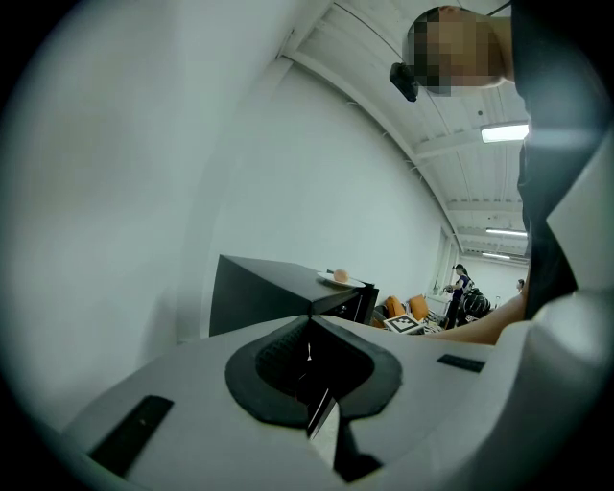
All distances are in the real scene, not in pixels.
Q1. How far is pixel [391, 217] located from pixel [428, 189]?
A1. 143 cm.

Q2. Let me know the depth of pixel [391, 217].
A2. 165 cm.

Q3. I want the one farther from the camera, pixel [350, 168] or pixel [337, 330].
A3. Pixel [350, 168].

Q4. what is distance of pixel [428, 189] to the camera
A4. 212 cm.

